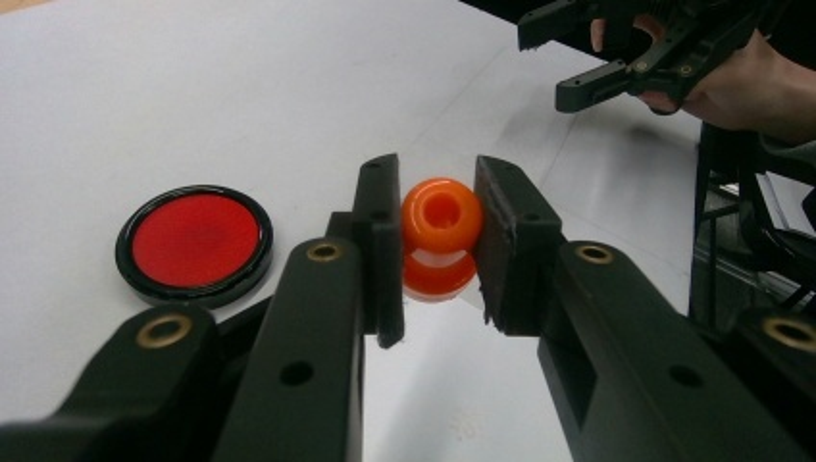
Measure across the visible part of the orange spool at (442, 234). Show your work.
Physical span ~ 3.1 cm
Opposite edges: (442, 178), (442, 299)
Span in the image = 299 - 178 = 121 px
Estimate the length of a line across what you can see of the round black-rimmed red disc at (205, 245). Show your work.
Physical span ~ 6.7 cm
Opposite edges: (119, 237), (270, 252)
Span in the image = sqrt((270 - 119)**2 + (252 - 237)**2) = 152 px
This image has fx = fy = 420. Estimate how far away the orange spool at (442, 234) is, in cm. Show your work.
Depth = focal length * physical span / span in the image = 420 * 3.1 / 121 = 10.8 cm
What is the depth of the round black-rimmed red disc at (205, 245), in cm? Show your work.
Depth = focal length * physical span / span in the image = 420 * 6.7 / 152 = 18.5 cm
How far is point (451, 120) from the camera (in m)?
0.318
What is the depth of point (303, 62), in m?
0.328
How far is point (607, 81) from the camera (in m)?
0.247
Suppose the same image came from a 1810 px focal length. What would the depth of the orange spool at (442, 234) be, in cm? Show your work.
Depth = focal length * physical span / span in the image = 1810 * 3.1 / 121 = 46.4 cm
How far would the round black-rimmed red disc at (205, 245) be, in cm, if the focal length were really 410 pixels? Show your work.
Depth = focal length * physical span / span in the image = 410 * 6.7 / 152 = 18.1 cm
